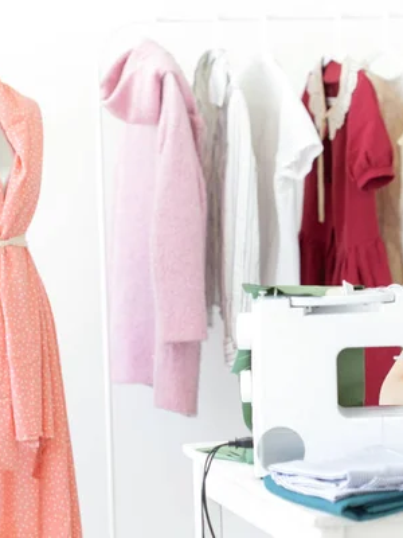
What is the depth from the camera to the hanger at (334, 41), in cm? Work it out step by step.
Edges: (340, 13), (332, 60)
Actual size across the line of sight ~ 12.8 cm
Size in the image = sqrt((340 - 332)**2 + (60 - 13)**2) = 48 px
Focal length ~ 1720 px
Depth = focal length * actual size / size in the image = 1720 * 12.8 / 48 = 458.7 cm
